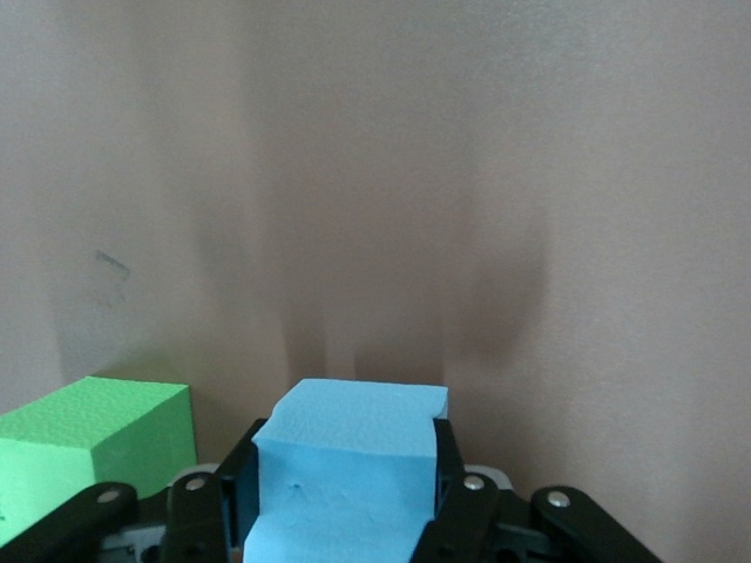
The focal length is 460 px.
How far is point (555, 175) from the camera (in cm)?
16.8
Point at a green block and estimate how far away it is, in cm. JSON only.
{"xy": [100, 428], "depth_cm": 18.0}
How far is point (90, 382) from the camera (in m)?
0.225
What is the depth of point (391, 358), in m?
0.195
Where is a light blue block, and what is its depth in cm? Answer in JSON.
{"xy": [345, 446], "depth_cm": 13.2}
